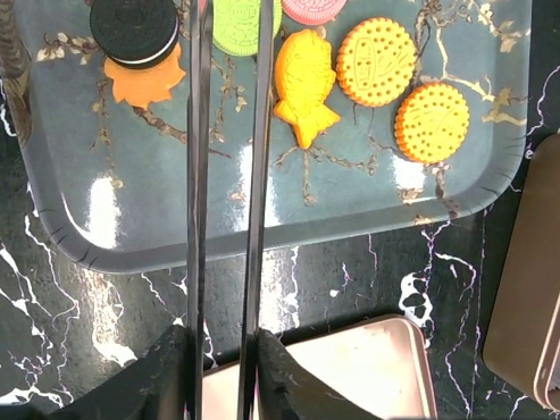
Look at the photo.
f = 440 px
Drag the round orange cookie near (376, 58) horizontally toward the nearest side edge of the frame. Which of its sides is at the front, left or right? -> right
Imagine arms parked at each side of the frame. Which arm, right or left, would need to stretch less to reach the round orange cookie? -> right
